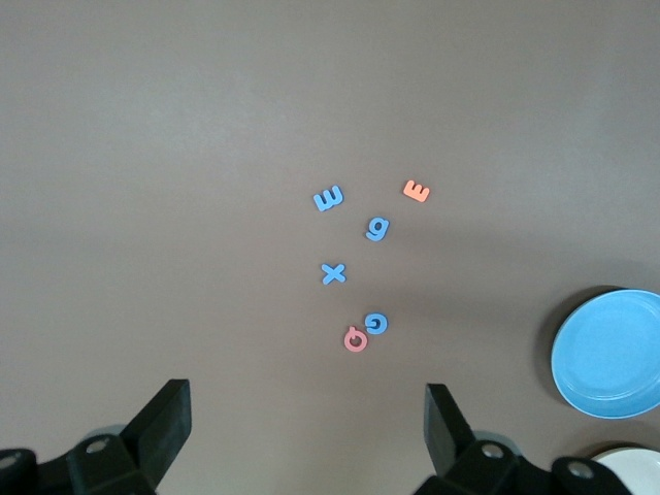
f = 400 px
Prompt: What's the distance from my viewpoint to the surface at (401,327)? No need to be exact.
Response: 0.59 m

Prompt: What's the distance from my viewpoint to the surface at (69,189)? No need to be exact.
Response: 0.56 m

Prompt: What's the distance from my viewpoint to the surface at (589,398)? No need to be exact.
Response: 0.59 m

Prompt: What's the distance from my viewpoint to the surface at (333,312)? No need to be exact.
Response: 0.58 m

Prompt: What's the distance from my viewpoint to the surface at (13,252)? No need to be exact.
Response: 0.57 m

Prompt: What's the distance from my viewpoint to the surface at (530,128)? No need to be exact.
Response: 0.53 m

